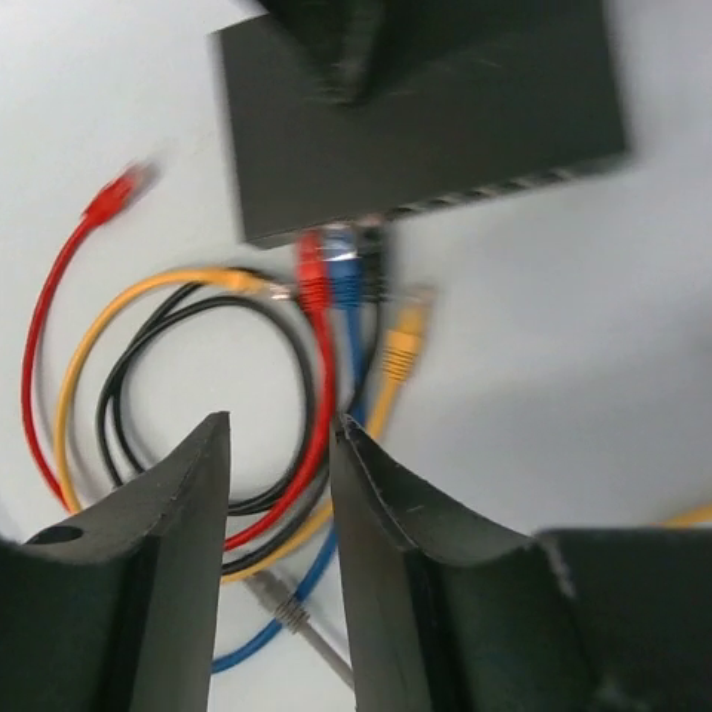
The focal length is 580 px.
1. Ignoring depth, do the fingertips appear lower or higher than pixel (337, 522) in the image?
Higher
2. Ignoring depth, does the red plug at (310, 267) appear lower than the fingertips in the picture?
No
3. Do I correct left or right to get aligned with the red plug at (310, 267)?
Right
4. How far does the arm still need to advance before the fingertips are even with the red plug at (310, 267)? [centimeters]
11.9 cm
